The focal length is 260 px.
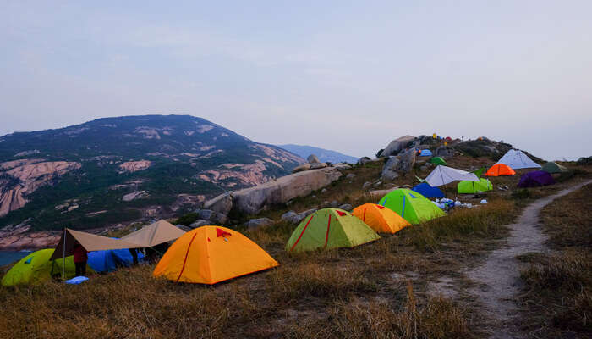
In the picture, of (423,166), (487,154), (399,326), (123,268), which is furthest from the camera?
(487,154)

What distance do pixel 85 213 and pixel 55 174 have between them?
36084 millimetres

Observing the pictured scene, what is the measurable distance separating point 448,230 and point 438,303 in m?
6.12

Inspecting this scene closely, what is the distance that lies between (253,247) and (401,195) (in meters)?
7.74

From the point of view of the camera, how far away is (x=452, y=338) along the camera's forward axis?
310cm

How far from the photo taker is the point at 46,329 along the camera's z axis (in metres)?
4.02

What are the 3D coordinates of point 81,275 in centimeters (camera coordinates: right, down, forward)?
(-767, 380, 930)

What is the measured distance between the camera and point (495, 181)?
2317 centimetres

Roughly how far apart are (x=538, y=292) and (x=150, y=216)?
60115mm

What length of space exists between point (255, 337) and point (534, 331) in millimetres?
3498

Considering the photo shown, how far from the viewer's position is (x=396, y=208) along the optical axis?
11.9 meters

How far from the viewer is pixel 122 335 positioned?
3.74 m

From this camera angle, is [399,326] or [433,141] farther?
[433,141]

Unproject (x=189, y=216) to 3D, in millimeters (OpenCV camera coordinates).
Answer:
(-9192, 4065, 22516)

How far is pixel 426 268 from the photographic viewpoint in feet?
19.7

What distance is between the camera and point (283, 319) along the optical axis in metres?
4.13

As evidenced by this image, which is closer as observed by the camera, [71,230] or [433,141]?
[71,230]

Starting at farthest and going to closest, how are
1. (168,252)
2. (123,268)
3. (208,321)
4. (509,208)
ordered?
(509,208) > (123,268) > (168,252) > (208,321)

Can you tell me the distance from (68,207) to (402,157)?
67018mm

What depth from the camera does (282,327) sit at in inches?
152

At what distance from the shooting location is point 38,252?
400 inches

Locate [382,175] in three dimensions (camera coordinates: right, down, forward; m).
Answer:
(8.50, 0.62, 25.50)

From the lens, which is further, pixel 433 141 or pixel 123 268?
pixel 433 141
